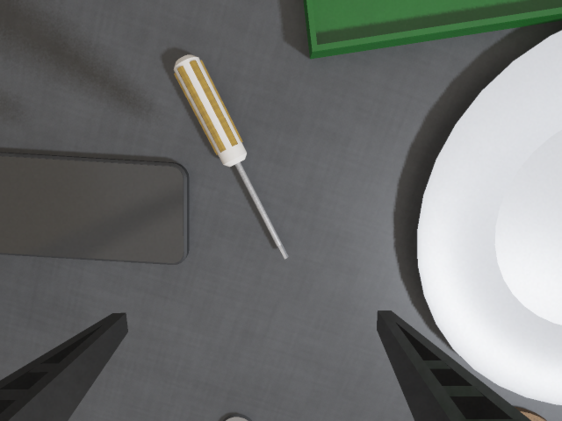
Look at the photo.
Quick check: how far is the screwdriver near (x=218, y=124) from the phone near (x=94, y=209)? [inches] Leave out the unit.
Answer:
3.9
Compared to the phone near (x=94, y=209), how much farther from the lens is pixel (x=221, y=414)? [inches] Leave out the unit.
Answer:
1.6
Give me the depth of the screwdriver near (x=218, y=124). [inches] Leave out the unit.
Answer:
7.9
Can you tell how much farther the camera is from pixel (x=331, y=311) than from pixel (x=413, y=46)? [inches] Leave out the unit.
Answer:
1.5
